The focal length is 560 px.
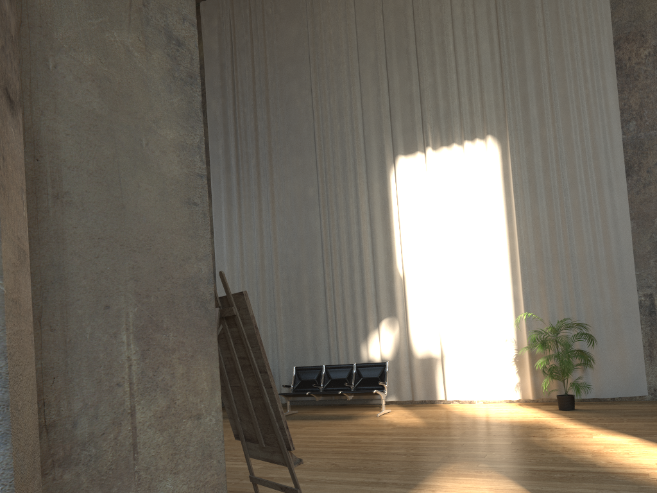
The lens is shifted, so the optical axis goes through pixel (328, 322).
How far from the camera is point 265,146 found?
11280mm

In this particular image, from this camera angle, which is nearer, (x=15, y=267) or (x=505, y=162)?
(x=15, y=267)

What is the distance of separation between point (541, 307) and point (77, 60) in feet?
26.6

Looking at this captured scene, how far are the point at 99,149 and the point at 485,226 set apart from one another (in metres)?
7.94

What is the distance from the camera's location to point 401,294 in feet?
33.1

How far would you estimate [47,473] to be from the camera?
6.52 feet

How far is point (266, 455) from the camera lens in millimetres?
3488

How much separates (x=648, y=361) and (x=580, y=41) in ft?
16.5

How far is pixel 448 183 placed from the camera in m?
9.66

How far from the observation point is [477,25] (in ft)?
30.8

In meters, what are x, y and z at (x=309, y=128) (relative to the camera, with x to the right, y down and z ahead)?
(-0.37, -3.76, 10.88)

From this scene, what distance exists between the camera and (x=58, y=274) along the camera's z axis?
209 cm

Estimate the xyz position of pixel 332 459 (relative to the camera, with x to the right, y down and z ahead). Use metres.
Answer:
(0.04, 1.42, 5.85)

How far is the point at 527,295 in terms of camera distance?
9.07m

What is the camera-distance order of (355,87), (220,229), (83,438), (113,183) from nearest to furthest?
(83,438), (113,183), (355,87), (220,229)

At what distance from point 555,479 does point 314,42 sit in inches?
372

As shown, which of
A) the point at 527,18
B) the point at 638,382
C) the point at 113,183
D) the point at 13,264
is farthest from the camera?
the point at 527,18

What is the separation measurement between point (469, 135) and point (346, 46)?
3050 mm

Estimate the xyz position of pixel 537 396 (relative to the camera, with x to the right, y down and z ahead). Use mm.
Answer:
(3332, 1174, 8995)

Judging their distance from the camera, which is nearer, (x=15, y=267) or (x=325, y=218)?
(x=15, y=267)

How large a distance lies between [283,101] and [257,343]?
9.19m

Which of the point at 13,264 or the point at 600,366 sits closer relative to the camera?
the point at 13,264

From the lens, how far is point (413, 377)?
9.87 m
